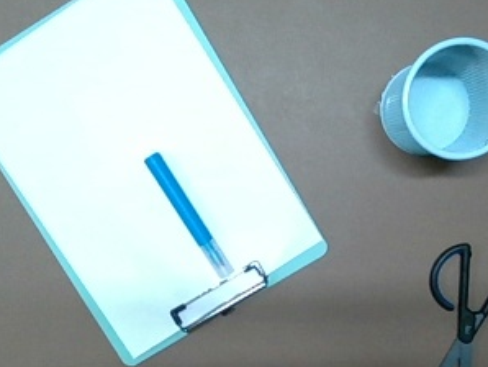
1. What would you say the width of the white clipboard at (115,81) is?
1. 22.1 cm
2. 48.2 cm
1.
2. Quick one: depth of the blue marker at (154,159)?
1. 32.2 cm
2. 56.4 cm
2.
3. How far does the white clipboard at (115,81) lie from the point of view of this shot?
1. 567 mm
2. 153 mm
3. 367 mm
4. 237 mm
1.
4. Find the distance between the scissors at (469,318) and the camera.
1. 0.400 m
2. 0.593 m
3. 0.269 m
2.
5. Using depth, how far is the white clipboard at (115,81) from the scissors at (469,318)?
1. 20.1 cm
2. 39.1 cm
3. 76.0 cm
2.
